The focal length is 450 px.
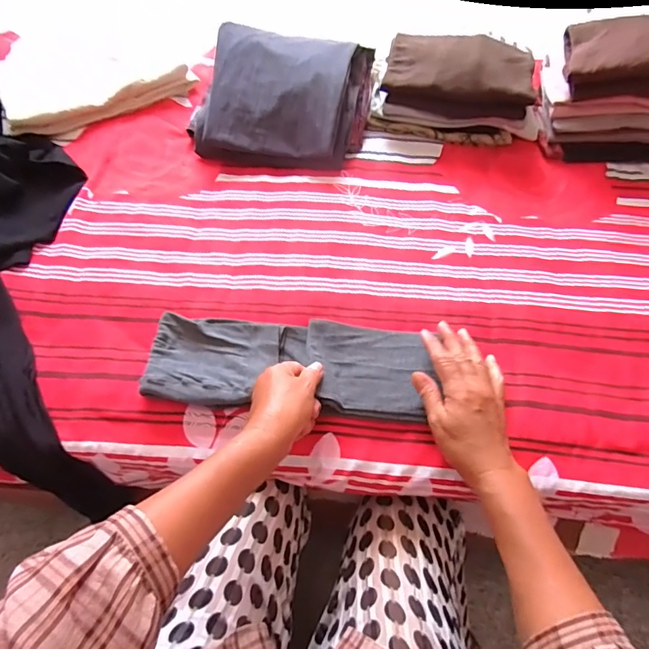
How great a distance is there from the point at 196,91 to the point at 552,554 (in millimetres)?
892

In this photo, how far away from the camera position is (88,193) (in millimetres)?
683

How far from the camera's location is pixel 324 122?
694 mm

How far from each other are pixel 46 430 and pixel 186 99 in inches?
24.64

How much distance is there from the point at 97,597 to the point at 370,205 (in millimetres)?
562

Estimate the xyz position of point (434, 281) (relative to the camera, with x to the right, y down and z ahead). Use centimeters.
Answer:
(14.7, -5.7, 60.3)

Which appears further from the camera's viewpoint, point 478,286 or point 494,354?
point 478,286

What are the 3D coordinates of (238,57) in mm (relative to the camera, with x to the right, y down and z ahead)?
(-141, -436, 735)

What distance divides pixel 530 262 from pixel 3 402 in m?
0.678

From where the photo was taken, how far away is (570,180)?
27.63 inches

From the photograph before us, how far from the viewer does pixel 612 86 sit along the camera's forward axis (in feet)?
2.193

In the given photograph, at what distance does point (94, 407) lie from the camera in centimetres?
52.1

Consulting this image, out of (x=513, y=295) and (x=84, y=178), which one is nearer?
(x=513, y=295)

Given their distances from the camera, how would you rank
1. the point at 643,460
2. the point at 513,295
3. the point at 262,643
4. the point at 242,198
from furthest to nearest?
the point at 242,198 → the point at 513,295 → the point at 643,460 → the point at 262,643

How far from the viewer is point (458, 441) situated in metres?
0.438

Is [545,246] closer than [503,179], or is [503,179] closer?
[545,246]

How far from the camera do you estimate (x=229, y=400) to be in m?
0.506

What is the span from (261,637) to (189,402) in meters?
0.245

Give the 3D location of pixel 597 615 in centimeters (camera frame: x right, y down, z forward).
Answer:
(20.2, 21.5, 33.3)

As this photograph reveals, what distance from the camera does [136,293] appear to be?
58.4 cm

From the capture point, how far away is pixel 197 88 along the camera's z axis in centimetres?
84.4

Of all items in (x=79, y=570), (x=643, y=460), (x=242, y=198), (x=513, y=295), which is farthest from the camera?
(x=242, y=198)

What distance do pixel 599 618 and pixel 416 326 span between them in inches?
12.88
